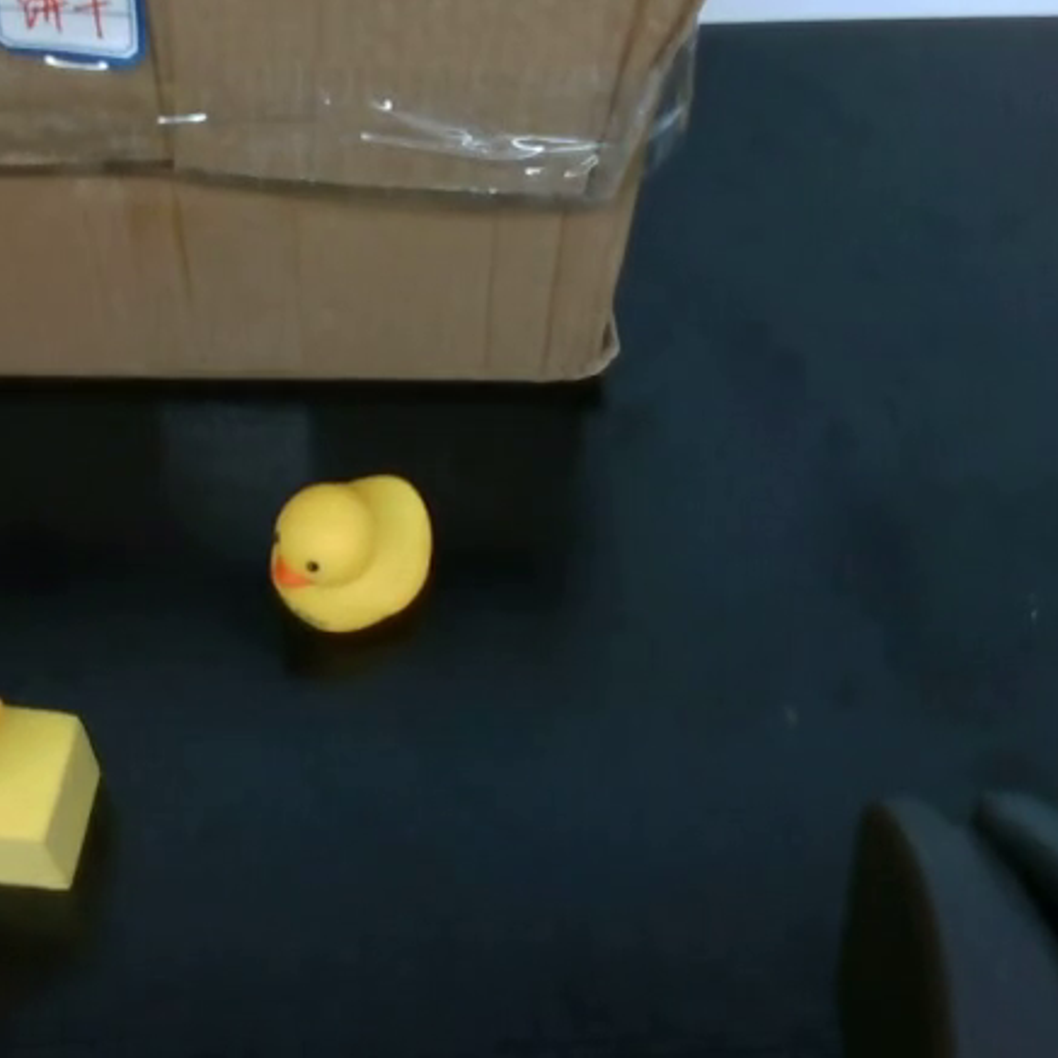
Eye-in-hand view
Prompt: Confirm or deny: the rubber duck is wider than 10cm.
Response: nope

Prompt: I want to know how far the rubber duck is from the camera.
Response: 41.7cm

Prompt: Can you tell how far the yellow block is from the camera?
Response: 36.8cm

